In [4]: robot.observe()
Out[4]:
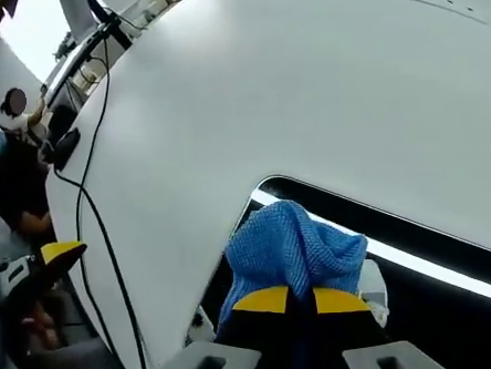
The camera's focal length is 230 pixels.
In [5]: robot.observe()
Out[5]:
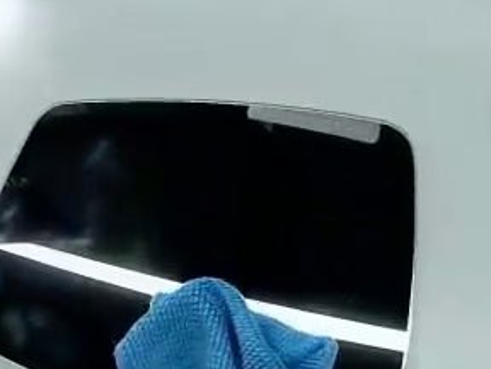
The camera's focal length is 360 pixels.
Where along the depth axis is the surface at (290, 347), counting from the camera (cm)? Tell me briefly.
It's 10.4 cm away.
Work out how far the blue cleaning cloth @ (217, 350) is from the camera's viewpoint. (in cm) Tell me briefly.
Maybe 9.4 cm.
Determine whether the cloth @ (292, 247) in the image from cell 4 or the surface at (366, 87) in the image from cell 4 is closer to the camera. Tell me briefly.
The cloth @ (292, 247) in the image from cell 4, it seems.
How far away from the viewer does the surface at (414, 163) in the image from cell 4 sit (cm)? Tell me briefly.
That's 12.6 cm.
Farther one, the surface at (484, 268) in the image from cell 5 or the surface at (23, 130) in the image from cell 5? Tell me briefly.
The surface at (23, 130) in the image from cell 5, I'd say.
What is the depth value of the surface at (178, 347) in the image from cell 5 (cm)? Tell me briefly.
Somewhere near 9.7 cm.
